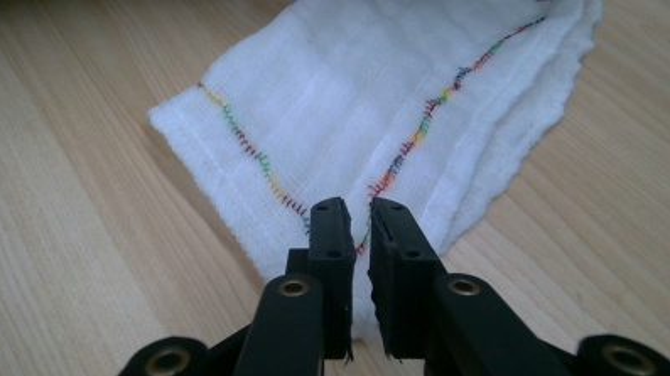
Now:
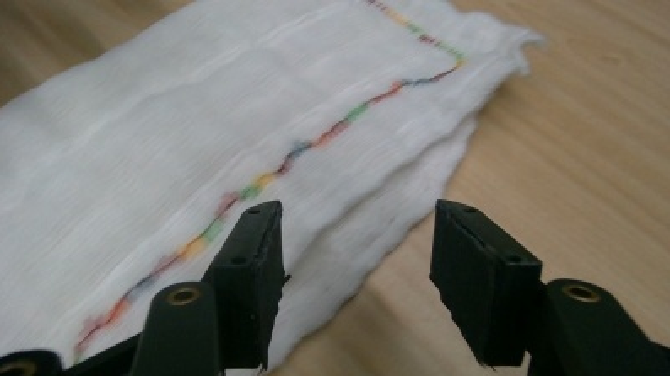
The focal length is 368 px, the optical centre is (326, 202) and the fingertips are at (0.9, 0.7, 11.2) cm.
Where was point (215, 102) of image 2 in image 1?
[407, 33]
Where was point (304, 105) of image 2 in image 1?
[460, 41]
